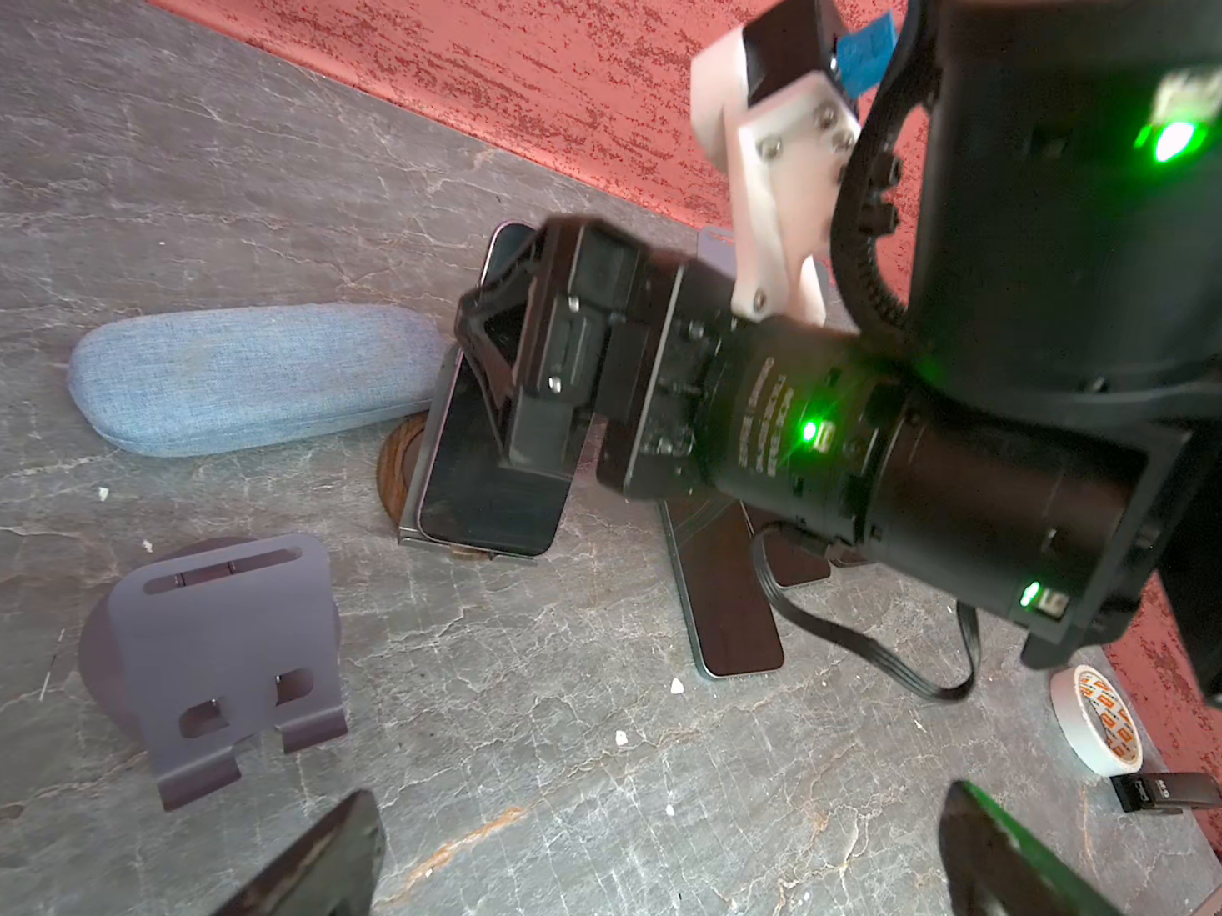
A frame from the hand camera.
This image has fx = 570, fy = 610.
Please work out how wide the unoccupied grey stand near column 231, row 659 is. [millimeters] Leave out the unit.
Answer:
95
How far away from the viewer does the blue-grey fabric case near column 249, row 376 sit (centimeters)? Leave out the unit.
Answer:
26.9
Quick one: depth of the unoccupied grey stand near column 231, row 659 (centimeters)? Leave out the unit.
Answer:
19.7
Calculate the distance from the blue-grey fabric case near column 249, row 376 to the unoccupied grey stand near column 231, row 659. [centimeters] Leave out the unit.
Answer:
13.7
